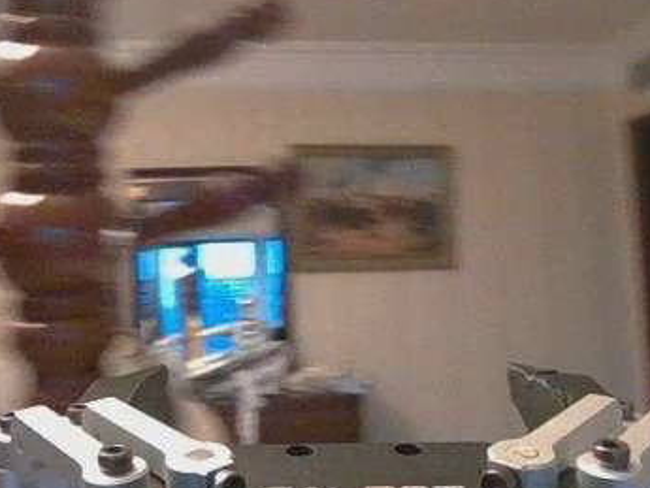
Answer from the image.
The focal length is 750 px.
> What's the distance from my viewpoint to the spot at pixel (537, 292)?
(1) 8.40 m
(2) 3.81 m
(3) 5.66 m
(2) 3.81 m
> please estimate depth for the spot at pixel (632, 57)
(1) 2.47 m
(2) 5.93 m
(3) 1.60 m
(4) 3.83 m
(4) 3.83 m
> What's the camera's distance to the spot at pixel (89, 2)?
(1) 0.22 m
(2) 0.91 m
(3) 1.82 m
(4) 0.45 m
(4) 0.45 m
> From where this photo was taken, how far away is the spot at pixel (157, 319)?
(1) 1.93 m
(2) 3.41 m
(2) 3.41 m
